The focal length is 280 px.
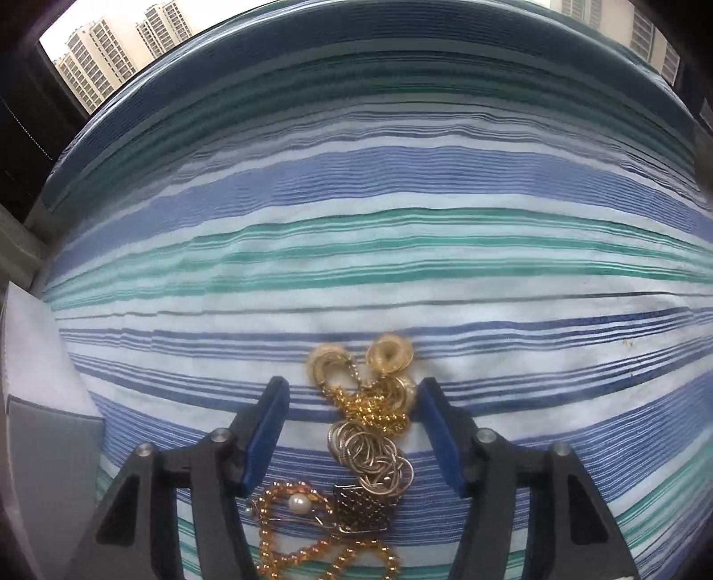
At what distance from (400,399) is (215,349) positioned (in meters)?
0.108

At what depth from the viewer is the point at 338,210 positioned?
0.541 ft

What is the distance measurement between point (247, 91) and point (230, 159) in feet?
0.279

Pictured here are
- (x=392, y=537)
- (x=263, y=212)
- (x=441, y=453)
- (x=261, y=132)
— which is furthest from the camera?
(x=261, y=132)

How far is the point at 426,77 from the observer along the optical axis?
0.623ft

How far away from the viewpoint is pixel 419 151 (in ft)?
0.573

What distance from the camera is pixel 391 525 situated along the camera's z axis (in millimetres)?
97

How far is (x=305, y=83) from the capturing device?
0.201 metres

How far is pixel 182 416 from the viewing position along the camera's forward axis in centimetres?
13.3

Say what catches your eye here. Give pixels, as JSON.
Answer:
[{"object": "beaded strand", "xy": [321, 549]}]

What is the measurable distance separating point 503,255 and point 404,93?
196 mm

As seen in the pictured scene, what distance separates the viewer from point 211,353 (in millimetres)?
144

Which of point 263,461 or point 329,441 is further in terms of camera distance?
point 329,441

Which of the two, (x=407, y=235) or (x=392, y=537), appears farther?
(x=407, y=235)

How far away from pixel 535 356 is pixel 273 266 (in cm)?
15.4

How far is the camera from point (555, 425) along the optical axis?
99 mm

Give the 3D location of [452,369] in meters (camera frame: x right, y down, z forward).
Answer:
(0.046, 0.029, 0.120)

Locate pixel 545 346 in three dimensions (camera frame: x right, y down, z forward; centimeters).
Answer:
(9.8, 2.0, 11.4)
